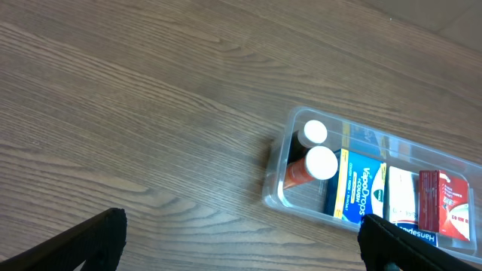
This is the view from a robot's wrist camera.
Ignoring sideways offset, the red box seen at <442, 188> is ahead of the fingertips along the gripper's pointing direction by 0.20 m.
In the left-right direction, the smaller dark bottle is displaced from the claw by 0.08 m to the right.
The Euclidean distance from the gripper fingertips to the blue box seen at <355, 191> is 0.32 m.
The remaining forward travel before the fingers are even with the smaller dark bottle is 0.18 m.
With the gripper as reference, the red box seen at <442, 188> sits to the right.
To grasp the container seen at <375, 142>, the jaws have to slide right.
Projected onto the approach axis, the distance from the fingertips to the container comes to 0.23 m.
